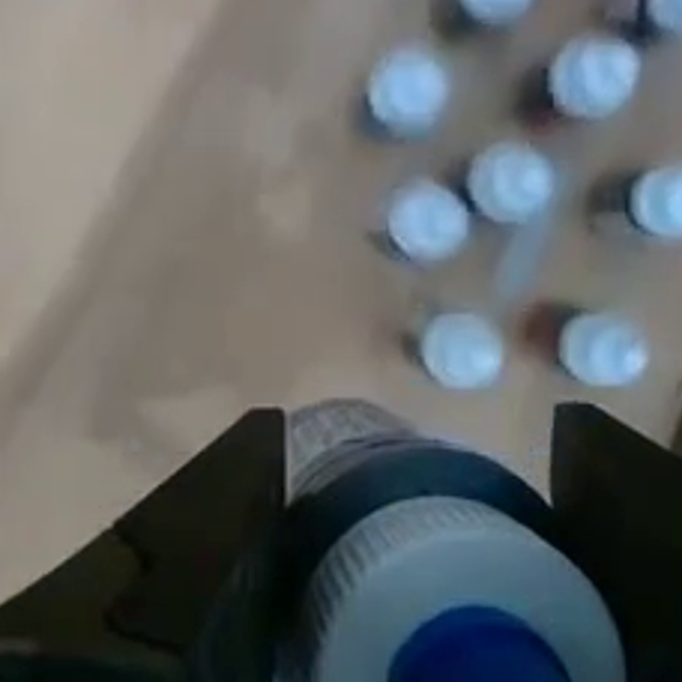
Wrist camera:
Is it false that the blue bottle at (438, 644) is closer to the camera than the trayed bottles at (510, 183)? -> no
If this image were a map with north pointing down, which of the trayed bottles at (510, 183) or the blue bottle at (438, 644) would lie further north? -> the blue bottle
